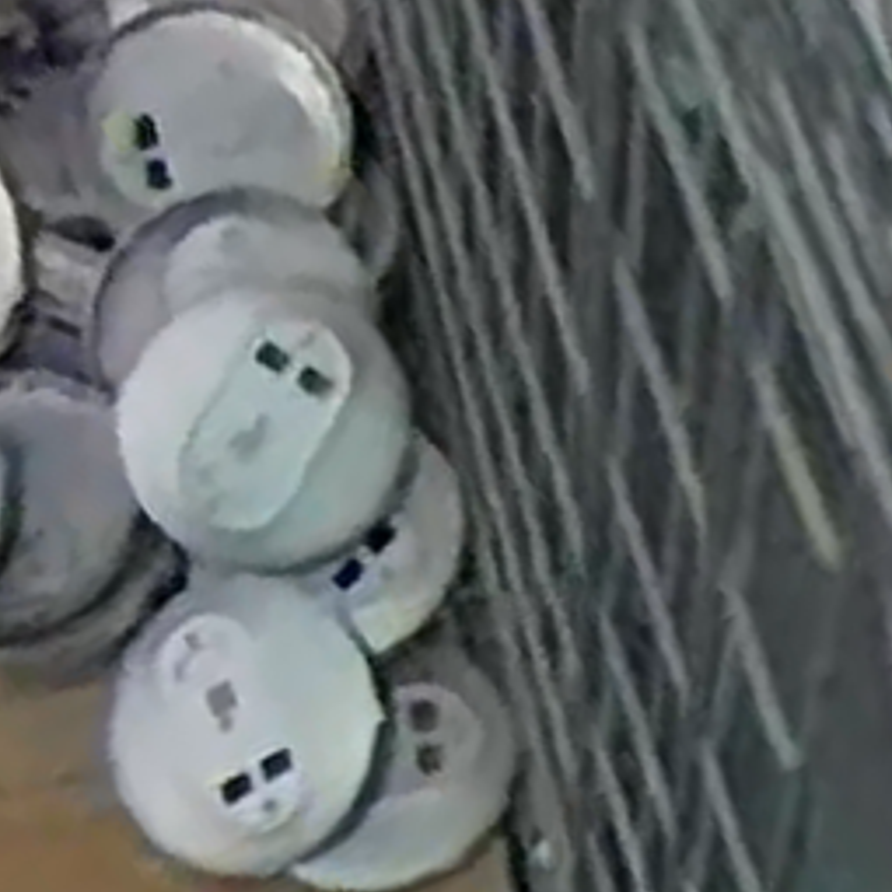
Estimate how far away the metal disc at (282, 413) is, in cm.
116.3
